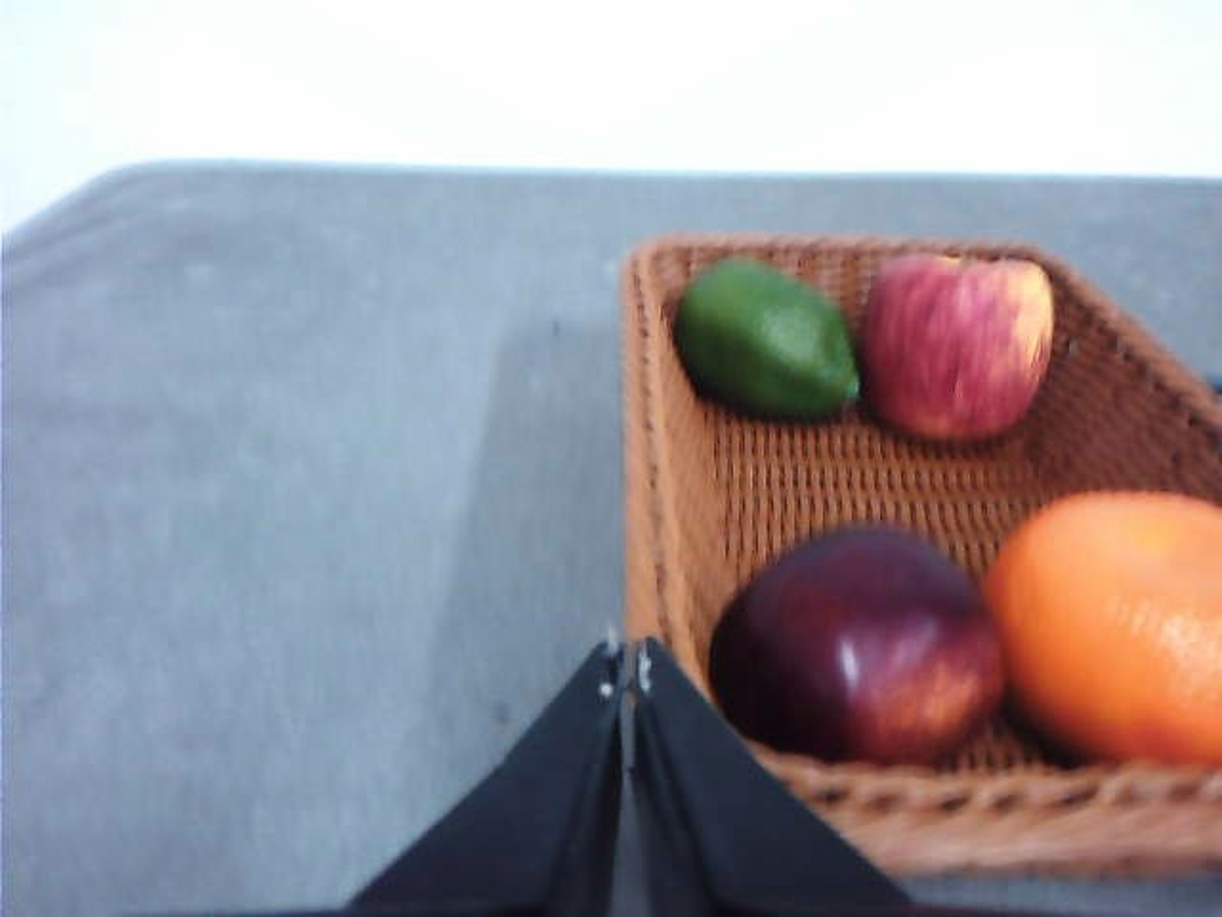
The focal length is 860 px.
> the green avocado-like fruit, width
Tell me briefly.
Maybe 8.0 cm.
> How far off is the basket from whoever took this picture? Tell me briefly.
Roughly 32.9 cm from the viewpoint.
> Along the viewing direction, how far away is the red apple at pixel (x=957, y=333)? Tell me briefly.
It's roughly 31.8 cm from the lens.
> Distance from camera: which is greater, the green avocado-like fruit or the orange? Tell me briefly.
The farther one is the green avocado-like fruit.
